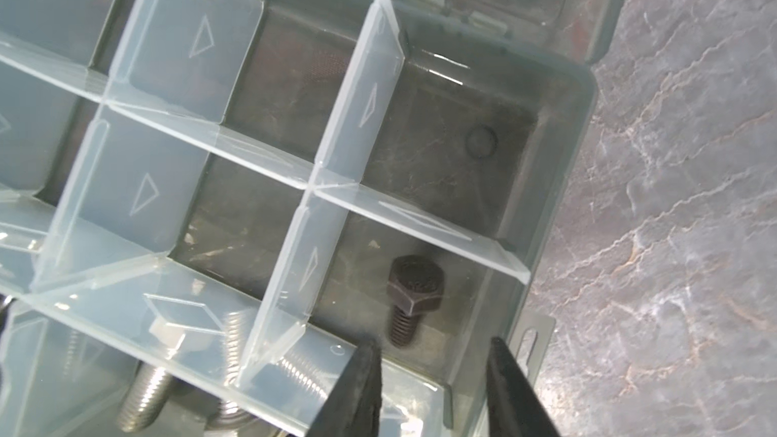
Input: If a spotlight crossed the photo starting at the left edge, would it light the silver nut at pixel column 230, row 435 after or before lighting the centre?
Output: Before
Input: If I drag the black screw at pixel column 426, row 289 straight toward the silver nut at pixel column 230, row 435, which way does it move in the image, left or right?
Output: Left
